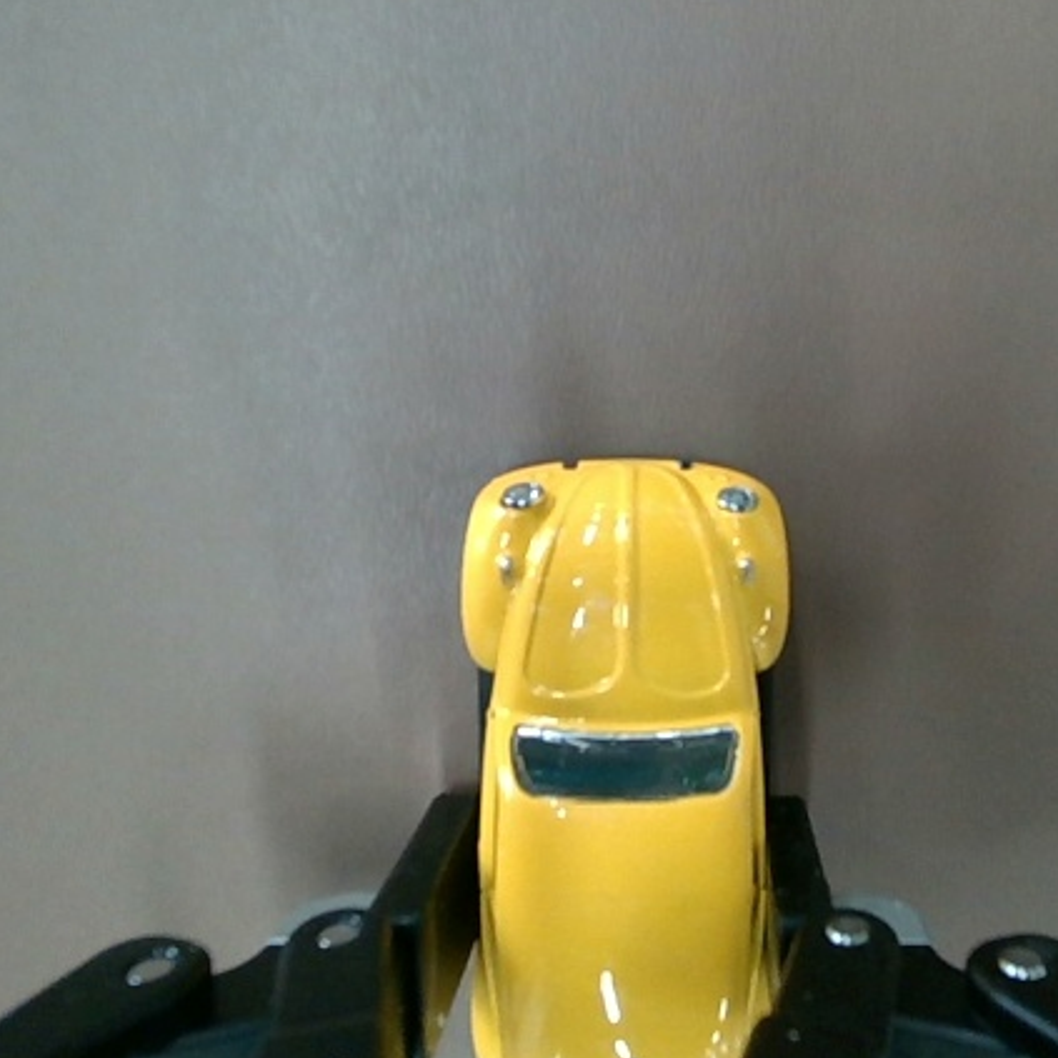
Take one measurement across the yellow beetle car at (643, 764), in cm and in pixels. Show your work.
Physical span ≈ 3.6 cm
Edge pixels: (483, 764), (761, 764)
Span in the image = 761 − 483 = 278 px
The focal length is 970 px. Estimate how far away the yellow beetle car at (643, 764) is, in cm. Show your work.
Depth = focal length × physical span ÷ span in the image = 970 × 3.6 ÷ 278 = 12.6 cm
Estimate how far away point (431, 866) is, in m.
0.14
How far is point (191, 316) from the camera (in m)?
0.15
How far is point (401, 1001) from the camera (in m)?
0.12
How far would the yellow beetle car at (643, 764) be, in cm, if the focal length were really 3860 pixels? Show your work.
Depth = focal length × physical span ÷ span in the image = 3860 × 3.6 ÷ 278 = 50.0 cm
